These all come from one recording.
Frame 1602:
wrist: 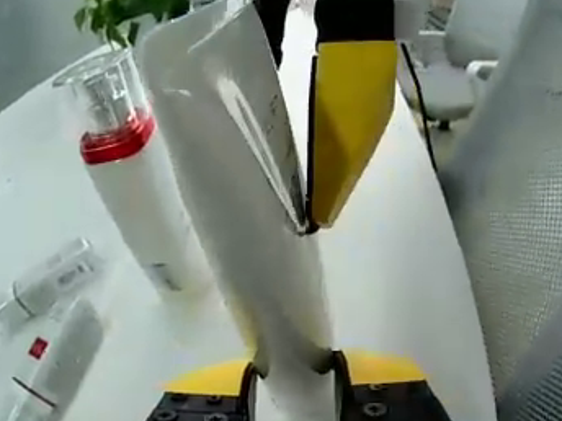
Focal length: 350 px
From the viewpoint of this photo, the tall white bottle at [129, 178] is 16.4 cm away.
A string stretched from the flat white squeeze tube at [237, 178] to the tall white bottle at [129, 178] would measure 12.5 cm.
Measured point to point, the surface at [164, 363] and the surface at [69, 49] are 290.8 cm apart.
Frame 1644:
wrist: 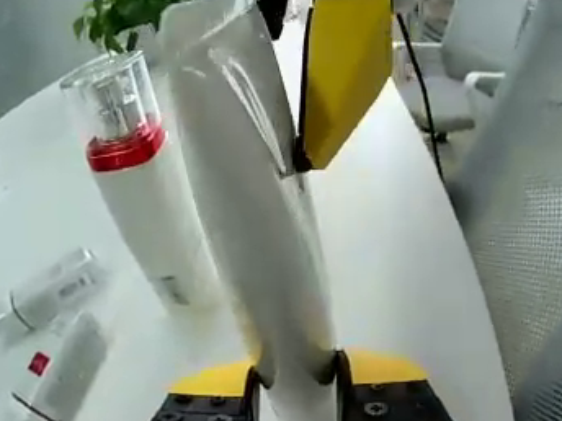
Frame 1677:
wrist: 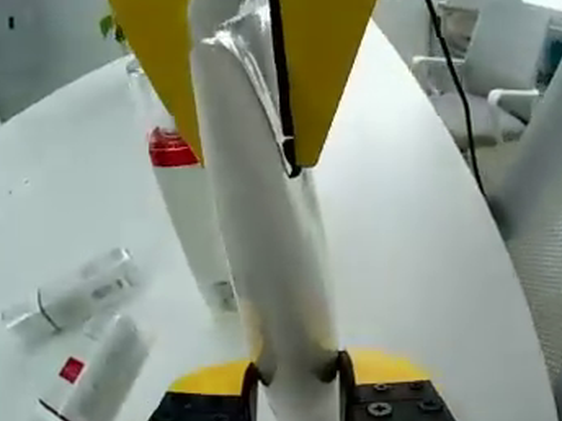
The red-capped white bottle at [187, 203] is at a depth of 15.7 cm.
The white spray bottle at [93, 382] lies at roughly 16.1 cm from the camera.
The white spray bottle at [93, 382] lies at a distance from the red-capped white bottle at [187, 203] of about 12.2 cm.
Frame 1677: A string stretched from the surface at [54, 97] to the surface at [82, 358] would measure 110.0 cm.
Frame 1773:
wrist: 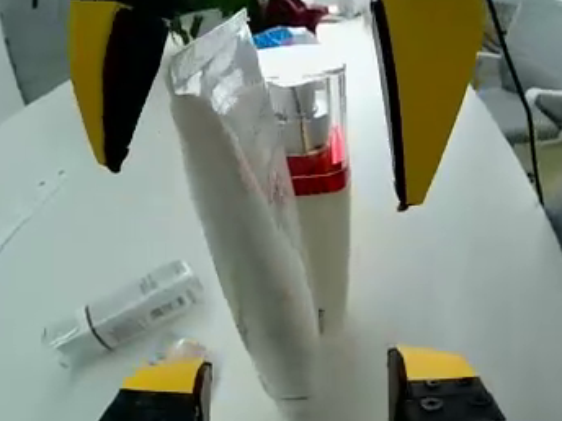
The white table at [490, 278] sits 22.0 cm from the camera.
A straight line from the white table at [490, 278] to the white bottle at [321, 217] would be 17.0 cm long.
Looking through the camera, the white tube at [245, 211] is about 6.9 cm away.
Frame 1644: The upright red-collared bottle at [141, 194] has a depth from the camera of 16.0 cm.
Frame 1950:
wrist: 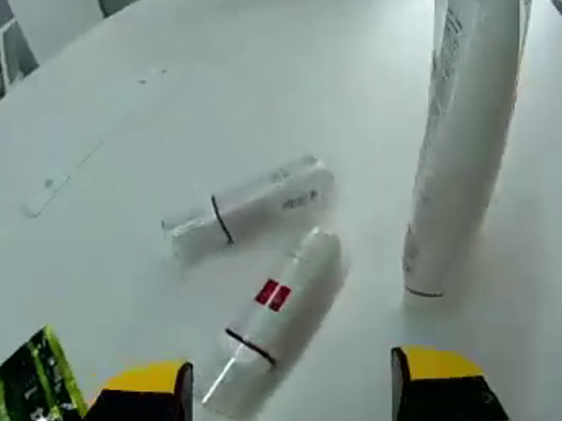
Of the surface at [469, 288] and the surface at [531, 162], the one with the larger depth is the surface at [531, 162].
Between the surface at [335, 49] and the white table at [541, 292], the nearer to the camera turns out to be the white table at [541, 292].
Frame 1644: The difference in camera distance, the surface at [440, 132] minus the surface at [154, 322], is 102.7 cm.
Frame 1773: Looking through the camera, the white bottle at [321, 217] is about 13.6 cm away.
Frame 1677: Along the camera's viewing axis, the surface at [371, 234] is 27.3 cm out.
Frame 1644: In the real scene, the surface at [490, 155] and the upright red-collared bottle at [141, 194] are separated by 25.5 cm, point to point.
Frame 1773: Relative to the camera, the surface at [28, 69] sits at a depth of 240.5 cm.
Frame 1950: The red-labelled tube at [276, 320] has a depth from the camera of 17.5 cm.
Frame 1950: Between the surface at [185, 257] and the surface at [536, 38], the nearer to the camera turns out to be the surface at [185, 257].
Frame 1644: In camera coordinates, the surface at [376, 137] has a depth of 38.3 cm.
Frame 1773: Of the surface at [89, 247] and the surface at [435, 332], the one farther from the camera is the surface at [89, 247].
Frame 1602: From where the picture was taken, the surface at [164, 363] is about 19.8 cm away.
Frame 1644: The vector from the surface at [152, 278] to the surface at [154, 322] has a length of 4.3 cm.
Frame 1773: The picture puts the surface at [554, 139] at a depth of 107.8 cm.
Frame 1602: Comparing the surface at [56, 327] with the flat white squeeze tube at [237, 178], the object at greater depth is the surface at [56, 327].
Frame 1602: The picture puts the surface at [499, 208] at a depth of 21.4 cm.
